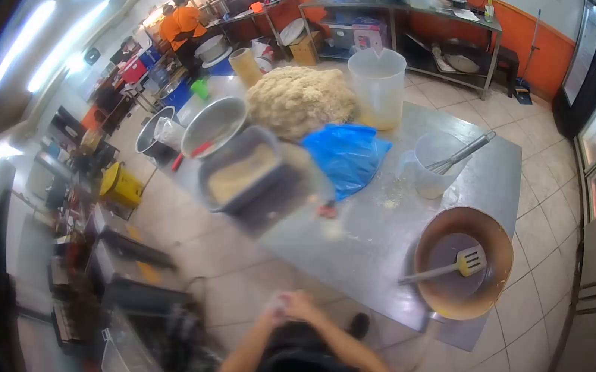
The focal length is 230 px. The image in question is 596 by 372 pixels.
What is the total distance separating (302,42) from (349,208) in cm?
263.4

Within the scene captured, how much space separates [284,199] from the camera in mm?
796

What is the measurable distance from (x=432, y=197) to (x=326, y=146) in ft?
1.238

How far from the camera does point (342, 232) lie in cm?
68.9

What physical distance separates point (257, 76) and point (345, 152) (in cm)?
54.8

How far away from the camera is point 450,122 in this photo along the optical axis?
30.12 inches

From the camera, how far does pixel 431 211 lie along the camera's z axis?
63.0 centimetres

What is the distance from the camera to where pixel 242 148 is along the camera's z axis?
92.6 centimetres

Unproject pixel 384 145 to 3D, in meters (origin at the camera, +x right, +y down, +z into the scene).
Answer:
(0.303, -0.145, 0.762)

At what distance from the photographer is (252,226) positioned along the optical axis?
81.7cm

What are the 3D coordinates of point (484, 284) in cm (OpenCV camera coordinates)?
(53.5, 27.8, 45.0)

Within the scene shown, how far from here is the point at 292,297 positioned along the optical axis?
0.599m

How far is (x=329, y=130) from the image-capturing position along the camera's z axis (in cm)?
69.7

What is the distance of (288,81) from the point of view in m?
0.772

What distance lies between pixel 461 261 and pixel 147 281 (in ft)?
7.774

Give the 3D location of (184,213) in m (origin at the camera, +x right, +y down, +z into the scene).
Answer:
(-1.088, 0.246, 1.988)
